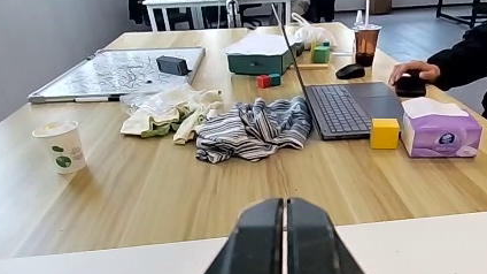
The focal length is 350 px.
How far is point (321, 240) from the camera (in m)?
0.074
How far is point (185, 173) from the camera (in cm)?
52.6
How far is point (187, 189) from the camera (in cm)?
49.2
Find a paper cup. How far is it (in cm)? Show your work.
Position in the image: (60, 136)
Opposite edges: (53, 122), (64, 172)
Apparent size = sqrt((64 - 53)**2 + (172 - 122)**2) = 51 px
Real size ~ 7.7 cm
Distance = focal length * real size / apparent size = 350 * 7.7 / 51 = 52.8 cm
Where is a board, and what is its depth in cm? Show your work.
Position in the image: (110, 73)
Opposite edges: (55, 79), (197, 64)
Apparent size = sqrt((197 - 55)**2 + (79 - 64)**2) = 143 px
Real size ~ 33.9 cm
Distance = focal length * real size / apparent size = 350 * 33.9 / 143 = 83.0 cm
